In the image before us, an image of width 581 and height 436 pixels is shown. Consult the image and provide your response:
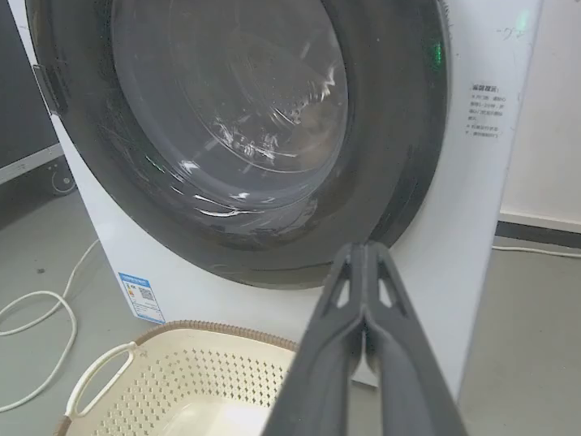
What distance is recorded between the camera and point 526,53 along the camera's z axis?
30.1cm

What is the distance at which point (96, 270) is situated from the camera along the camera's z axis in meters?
1.023

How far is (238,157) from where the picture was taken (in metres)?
0.556

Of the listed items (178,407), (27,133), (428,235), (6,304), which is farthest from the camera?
(27,133)

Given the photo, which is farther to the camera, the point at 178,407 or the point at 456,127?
the point at 178,407

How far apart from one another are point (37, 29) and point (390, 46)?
41.8 cm

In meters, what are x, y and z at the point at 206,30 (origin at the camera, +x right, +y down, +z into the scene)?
(-0.093, -0.211, 0.475)

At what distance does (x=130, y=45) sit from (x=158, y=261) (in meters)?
0.323

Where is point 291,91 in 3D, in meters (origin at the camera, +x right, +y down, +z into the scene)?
(0.002, -0.144, 0.463)

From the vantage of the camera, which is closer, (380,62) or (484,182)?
(380,62)

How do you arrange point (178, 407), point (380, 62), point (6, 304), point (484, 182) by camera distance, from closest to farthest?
point (380, 62)
point (484, 182)
point (178, 407)
point (6, 304)

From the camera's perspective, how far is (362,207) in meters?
0.394

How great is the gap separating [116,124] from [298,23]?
275mm

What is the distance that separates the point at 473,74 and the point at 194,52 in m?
0.326

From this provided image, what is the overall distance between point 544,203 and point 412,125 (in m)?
0.731

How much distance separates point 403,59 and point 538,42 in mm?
622

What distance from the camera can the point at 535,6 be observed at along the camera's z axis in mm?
284

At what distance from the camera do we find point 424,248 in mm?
436

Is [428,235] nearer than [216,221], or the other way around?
[428,235]

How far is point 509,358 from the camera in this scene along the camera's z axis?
64.8 centimetres

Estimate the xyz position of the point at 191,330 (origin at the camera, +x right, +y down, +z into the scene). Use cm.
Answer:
(-14.3, 16.6, 60.9)

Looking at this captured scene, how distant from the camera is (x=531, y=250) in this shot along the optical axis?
0.881 metres

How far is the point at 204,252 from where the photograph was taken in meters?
0.549
